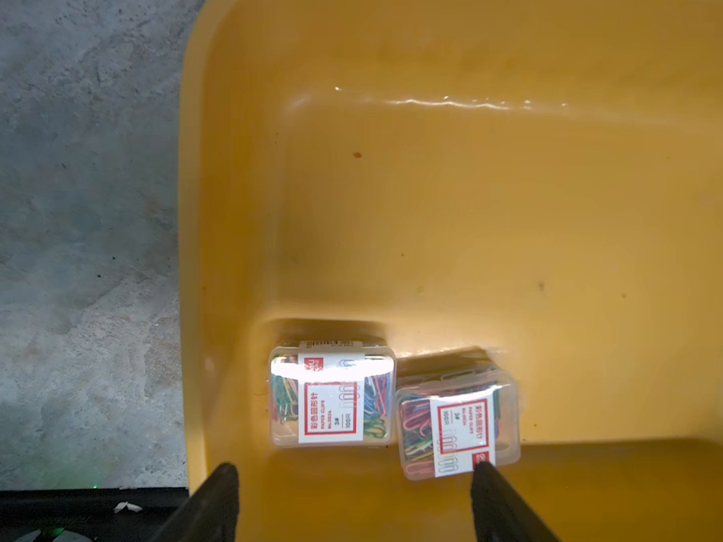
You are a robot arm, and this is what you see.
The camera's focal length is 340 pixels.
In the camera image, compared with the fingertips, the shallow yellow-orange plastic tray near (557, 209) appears higher.
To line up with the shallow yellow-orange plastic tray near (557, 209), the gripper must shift right.
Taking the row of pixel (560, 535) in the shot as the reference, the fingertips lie above it.
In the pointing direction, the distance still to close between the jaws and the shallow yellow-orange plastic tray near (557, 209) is 13.7 centimetres.
